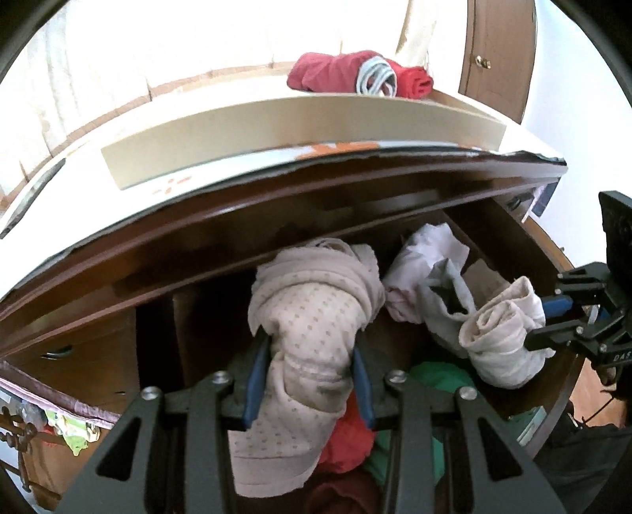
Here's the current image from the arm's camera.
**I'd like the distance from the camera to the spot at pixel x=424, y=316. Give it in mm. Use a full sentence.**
Seen from the camera, the spot at pixel x=424, y=316 lies at a depth of 186 mm.

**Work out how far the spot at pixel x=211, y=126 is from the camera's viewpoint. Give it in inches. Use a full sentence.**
The depth of the spot at pixel x=211, y=126 is 3.7 in.

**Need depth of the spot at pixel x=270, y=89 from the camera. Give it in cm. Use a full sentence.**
The spot at pixel x=270, y=89 lies at roughly 23.1 cm from the camera.

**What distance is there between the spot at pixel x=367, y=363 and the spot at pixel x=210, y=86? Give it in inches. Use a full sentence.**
The distance of the spot at pixel x=367, y=363 from the spot at pixel x=210, y=86 is about 14.4 in.

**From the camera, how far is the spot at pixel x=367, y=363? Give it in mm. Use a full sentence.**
The range from the camera to the spot at pixel x=367, y=363 is 85 mm.

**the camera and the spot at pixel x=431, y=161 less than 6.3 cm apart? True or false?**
False.

